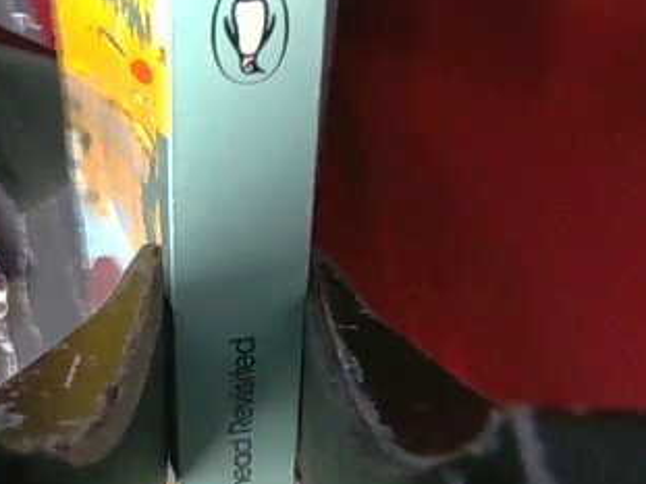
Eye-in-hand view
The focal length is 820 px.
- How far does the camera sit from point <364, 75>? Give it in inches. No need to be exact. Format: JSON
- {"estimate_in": 7}
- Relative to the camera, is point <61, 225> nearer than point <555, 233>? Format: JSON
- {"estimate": false}
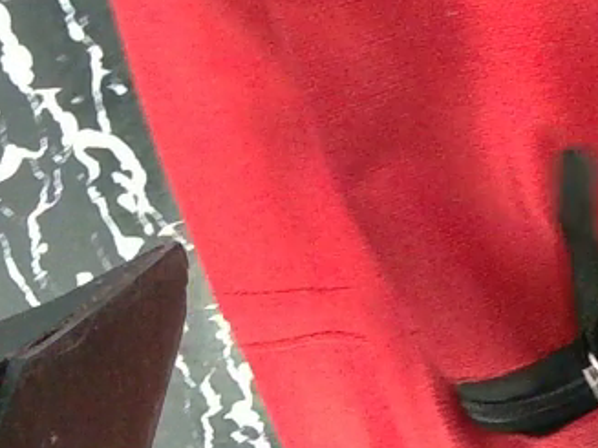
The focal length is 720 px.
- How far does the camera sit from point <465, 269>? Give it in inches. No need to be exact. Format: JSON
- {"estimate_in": 6}
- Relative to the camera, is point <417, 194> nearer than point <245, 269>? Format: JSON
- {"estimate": true}
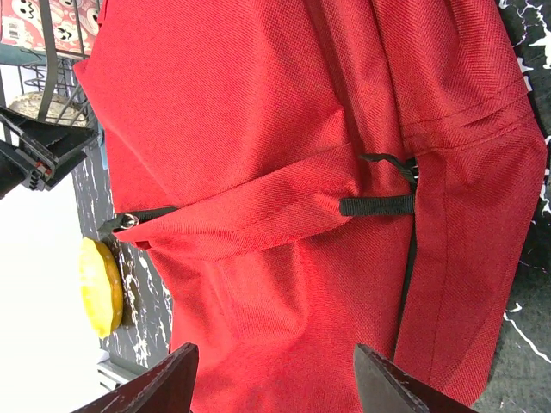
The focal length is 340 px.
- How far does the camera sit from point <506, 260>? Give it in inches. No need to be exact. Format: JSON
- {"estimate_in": 7}
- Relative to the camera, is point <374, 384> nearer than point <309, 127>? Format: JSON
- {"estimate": true}
